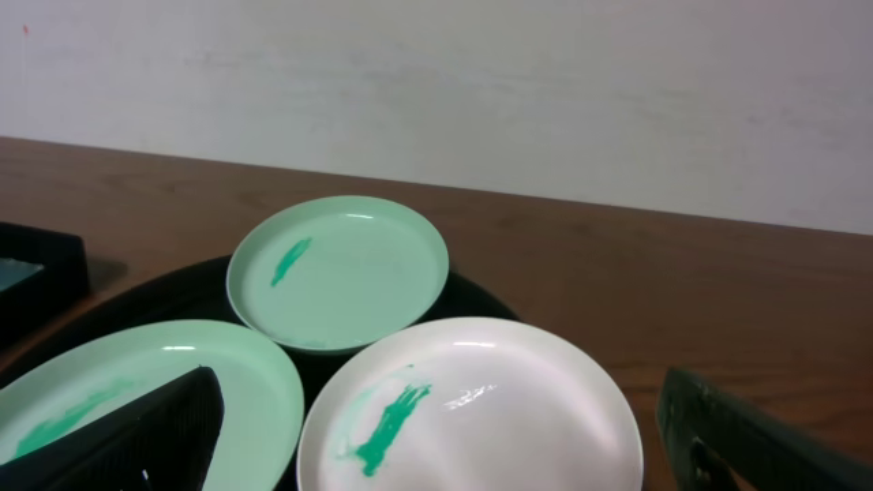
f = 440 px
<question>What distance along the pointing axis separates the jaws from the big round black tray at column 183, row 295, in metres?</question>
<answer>Around 0.243 m forward.</answer>
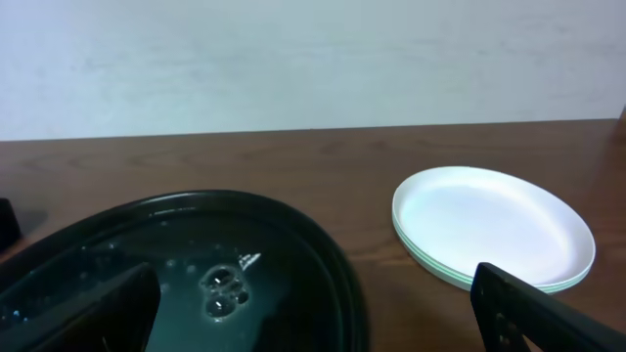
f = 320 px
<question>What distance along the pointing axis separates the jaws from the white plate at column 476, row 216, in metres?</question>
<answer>Around 0.241 m forward.</answer>
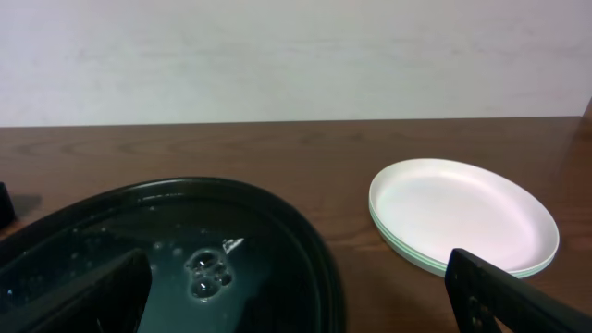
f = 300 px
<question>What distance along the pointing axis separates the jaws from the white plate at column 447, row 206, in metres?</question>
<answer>Around 0.240 m forward.</answer>
